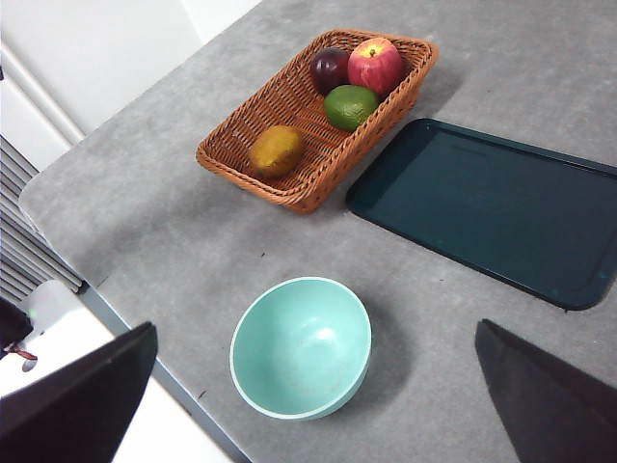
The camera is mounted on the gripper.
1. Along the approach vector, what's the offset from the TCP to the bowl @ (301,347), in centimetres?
~23 centimetres
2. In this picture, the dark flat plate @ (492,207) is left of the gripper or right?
right
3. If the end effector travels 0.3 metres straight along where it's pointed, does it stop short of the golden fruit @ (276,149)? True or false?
true
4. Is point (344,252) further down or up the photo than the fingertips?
up
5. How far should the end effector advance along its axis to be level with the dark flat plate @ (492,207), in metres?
~0.31 metres
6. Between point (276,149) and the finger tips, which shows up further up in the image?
point (276,149)
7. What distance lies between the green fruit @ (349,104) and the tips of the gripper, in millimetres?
~442 millimetres
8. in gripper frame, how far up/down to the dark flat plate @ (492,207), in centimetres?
down 7 centimetres
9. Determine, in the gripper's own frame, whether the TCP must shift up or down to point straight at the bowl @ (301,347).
down
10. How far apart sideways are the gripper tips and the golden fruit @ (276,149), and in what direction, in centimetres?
left 5 centimetres
